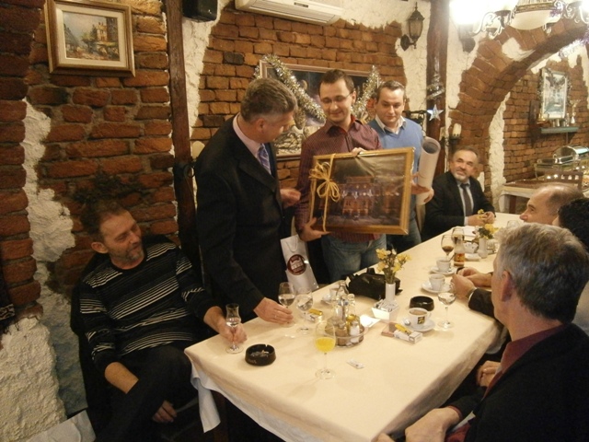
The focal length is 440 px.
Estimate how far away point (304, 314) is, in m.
1.644
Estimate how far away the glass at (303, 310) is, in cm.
167.8
